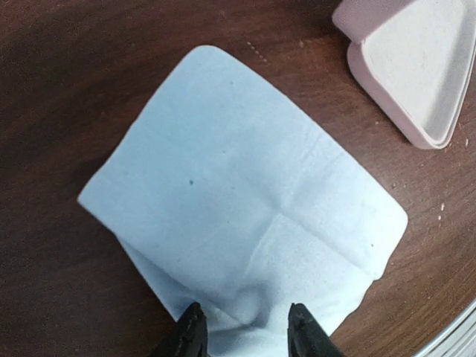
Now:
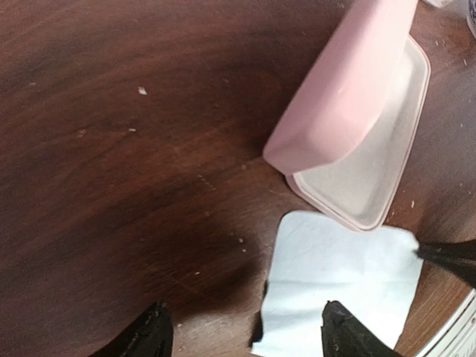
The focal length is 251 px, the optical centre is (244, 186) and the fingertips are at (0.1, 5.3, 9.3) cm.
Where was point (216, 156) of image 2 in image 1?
[269, 26]
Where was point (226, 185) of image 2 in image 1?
[279, 59]
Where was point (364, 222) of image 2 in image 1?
[430, 136]
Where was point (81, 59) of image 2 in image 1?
out of view
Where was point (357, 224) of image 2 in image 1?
[424, 134]
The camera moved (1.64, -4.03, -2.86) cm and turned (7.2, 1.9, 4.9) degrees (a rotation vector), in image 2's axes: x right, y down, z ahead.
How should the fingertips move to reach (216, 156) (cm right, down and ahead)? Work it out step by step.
Match in image 1: (269, 26)
Lens distortion: too large to triangulate
Depth by eye ≈ 12.6 cm
Right of the camera = (x - centre x) · depth / focal length = (216 - 244) · 12.6 / 251 = -1.4 cm
Down from the camera = (y - centre y) · depth / focal length = (156 - 186) · 12.6 / 251 = -1.5 cm
Offset = (right, down, depth) - fingertips = (-1.4, -1.5, 12.6) - (0.1, 5.3, 9.3) = (-1.5, -6.8, 3.3) cm
Between the fingers? no
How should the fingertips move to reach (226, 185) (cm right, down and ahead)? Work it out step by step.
Match in image 1: (279, 59)
Lens distortion: too large to triangulate
Depth by eye ≈ 12.7 cm
Right of the camera = (x - centre x) · depth / focal length = (226 - 244) · 12.7 / 251 = -0.9 cm
Down from the camera = (y - centre y) · depth / focal length = (185 - 186) · 12.7 / 251 = -0.1 cm
Offset = (right, down, depth) - fingertips = (-0.9, -0.1, 12.7) - (0.1, 5.3, 9.3) = (-1.0, -5.4, 3.4) cm
Between the fingers? no
